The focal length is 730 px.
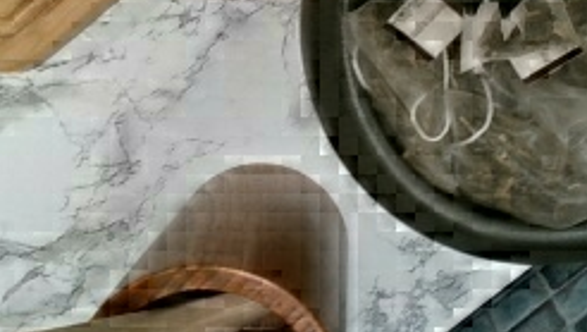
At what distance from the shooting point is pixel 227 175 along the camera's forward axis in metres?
0.364

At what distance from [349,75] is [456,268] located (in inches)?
7.64

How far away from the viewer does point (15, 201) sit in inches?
15.52

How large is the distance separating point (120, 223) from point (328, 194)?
0.355ft

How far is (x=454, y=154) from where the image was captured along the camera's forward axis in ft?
0.744

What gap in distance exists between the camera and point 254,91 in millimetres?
371

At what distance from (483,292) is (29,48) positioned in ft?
0.843

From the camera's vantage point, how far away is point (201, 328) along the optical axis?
0.873 feet

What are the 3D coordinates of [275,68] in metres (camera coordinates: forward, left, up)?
(0.367, 0.009, 0.049)

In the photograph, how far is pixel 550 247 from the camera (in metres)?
0.232

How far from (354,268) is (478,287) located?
0.067 metres

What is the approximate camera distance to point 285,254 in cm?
26.7

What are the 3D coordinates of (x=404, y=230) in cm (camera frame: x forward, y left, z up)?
(38.2, -5.8, -3.4)

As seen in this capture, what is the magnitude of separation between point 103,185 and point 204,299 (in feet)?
0.468

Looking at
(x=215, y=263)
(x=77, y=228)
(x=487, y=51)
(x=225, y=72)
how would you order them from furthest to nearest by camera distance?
(x=77, y=228), (x=225, y=72), (x=215, y=263), (x=487, y=51)

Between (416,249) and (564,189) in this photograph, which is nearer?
(564,189)

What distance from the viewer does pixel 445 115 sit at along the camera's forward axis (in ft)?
0.727

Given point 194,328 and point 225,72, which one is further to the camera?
point 225,72

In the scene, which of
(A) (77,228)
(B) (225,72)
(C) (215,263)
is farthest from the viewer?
(A) (77,228)

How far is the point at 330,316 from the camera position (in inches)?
10.08

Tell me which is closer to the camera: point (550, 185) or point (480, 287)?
point (550, 185)

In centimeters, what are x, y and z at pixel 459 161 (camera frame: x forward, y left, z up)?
(22.8, -5.2, 0.1)

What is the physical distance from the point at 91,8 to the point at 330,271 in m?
0.168
